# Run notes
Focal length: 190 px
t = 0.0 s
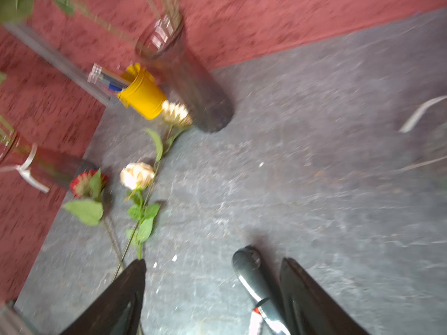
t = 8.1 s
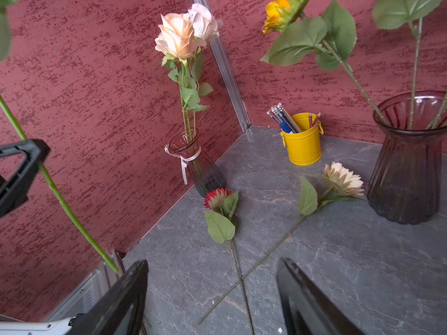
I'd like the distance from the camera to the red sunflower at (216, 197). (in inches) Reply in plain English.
The depth is 21.6 inches.
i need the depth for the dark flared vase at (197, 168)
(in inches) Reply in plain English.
I'd estimate 22.5 inches.
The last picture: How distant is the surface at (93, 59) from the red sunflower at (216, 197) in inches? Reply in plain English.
It comes to 19.2 inches.
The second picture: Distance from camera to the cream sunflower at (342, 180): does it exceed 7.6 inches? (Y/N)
Y
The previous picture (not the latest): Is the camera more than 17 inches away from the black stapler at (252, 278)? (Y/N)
N
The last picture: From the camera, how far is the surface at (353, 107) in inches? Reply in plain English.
The surface at (353, 107) sits about 21.4 inches away.
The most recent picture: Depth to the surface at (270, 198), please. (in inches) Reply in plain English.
I'd say 21.7 inches.
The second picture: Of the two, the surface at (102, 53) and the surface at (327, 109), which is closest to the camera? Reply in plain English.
Closer: the surface at (102, 53)
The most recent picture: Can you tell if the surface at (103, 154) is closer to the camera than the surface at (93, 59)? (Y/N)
N
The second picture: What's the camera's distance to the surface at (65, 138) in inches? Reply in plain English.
It's 18.9 inches away.
